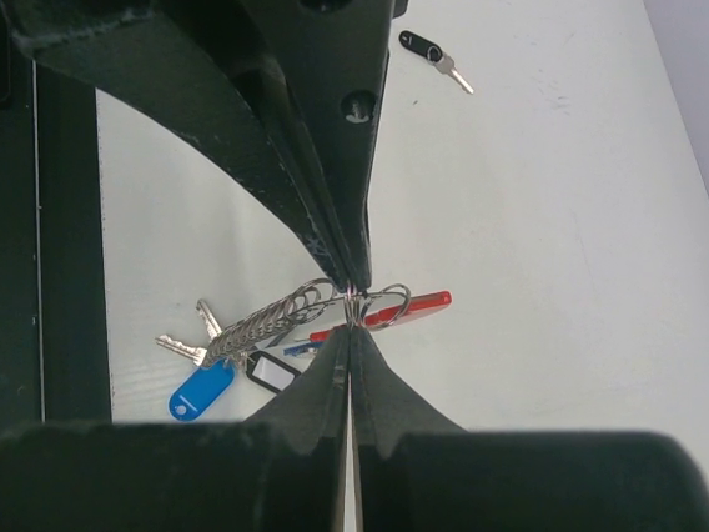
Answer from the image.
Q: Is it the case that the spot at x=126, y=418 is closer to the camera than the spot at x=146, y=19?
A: No
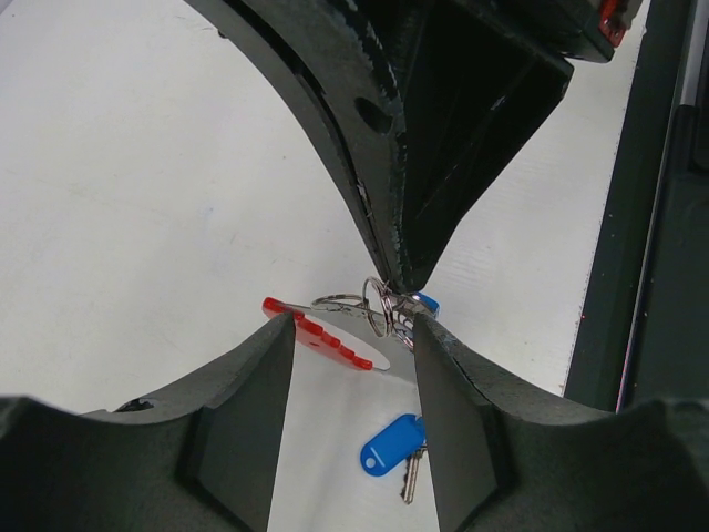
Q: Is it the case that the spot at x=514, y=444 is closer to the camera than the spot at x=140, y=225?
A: Yes
